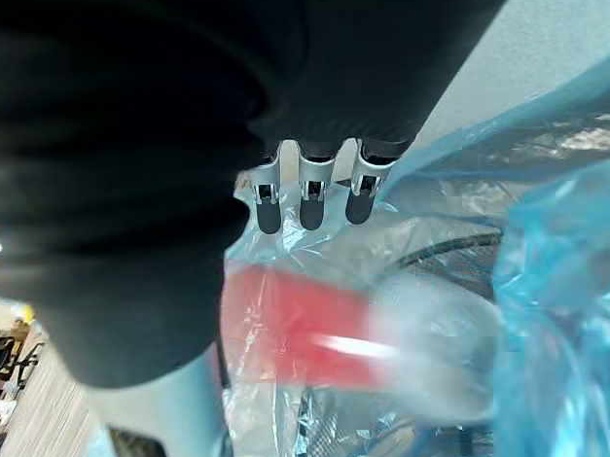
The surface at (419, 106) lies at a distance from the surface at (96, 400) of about 4.0 inches.
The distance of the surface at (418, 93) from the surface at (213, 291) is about 2.6 inches.
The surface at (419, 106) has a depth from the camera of 3.0 inches.
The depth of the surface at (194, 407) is 2.7 inches.
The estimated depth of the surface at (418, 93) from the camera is 2.8 inches.
